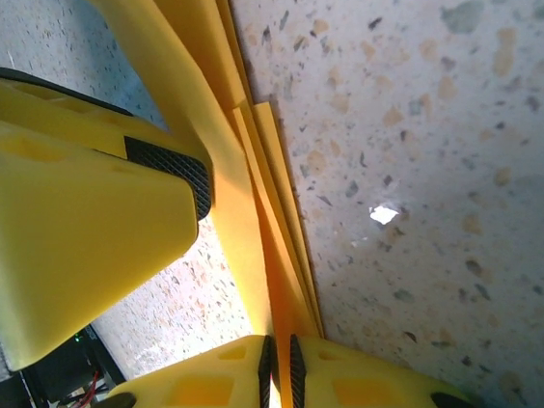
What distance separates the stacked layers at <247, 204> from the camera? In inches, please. 3.4in.
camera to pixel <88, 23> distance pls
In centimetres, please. 13.5cm.
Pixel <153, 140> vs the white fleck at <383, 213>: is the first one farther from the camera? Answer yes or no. Yes.
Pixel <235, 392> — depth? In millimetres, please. 62mm.
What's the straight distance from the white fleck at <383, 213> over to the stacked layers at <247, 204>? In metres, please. 0.033m.
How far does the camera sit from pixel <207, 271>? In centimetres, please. 12.7cm.
